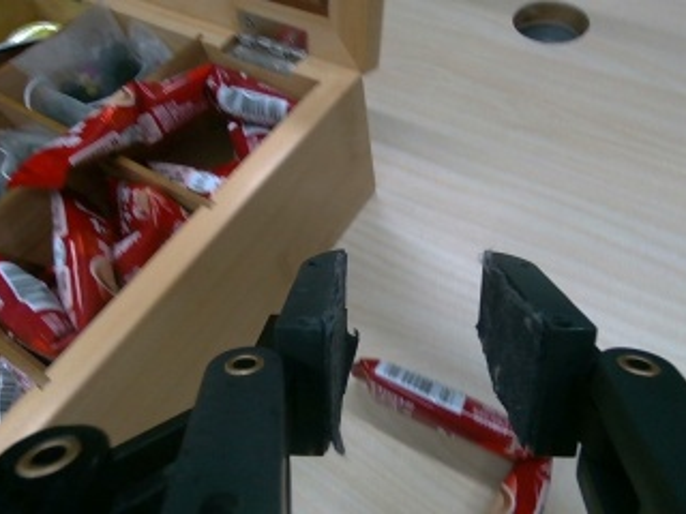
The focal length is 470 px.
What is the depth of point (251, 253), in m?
0.173
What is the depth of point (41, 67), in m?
0.209
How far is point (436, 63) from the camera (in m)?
0.300
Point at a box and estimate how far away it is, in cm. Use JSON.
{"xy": [189, 311], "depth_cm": 15.4}
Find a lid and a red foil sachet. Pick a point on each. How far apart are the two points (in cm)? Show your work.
Lid: at (333, 26), depth ≈ 18.2 cm
Red foil sachet: at (436, 405), depth ≈ 16.6 cm
Offset in the image plane ≈ 14.8 cm
Depth offset = 18.2 - 16.6 = 1.6 cm
Total distance = sqrt(offset in the image plane^2 + depth offset^2) = sqrt(14.8^2 + 1.6^2) = 14.9 cm
